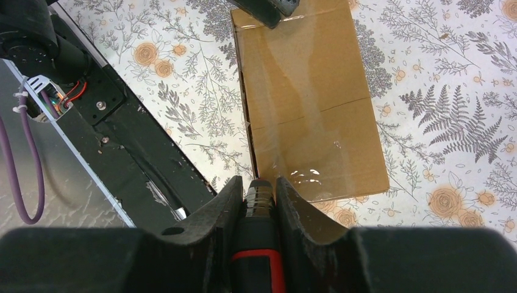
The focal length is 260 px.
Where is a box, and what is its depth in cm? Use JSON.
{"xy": [314, 143], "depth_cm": 23.1}
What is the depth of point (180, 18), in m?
0.429
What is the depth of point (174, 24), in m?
0.428
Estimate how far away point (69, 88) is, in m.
0.412
